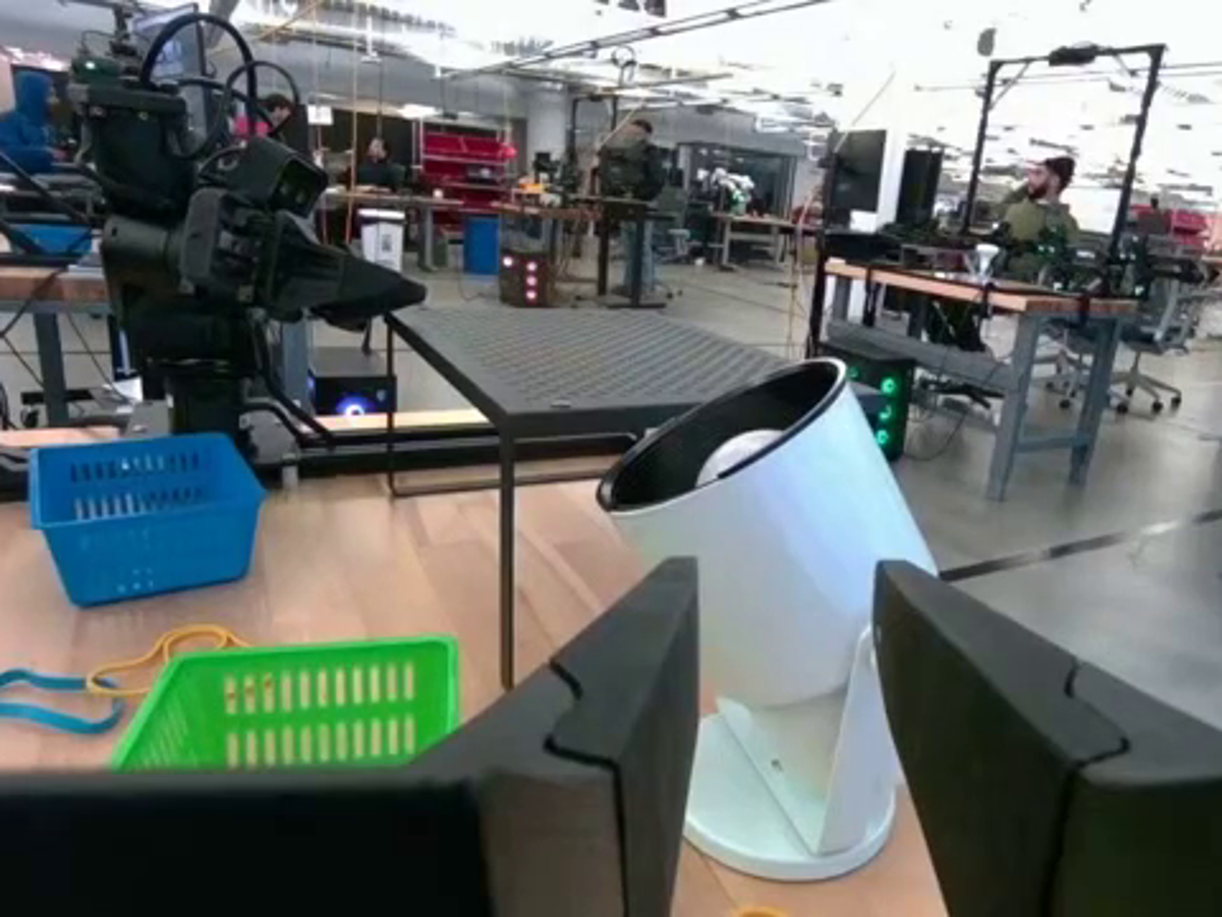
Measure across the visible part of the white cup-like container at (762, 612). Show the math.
True size ≈ 20.3 cm
Edges: (730, 393), (854, 868)
Size in the image = √((854 - 730)² + (868 - 393)²) = 491 px
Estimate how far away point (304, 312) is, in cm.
54.5
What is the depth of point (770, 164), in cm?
510.9
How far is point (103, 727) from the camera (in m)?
0.376
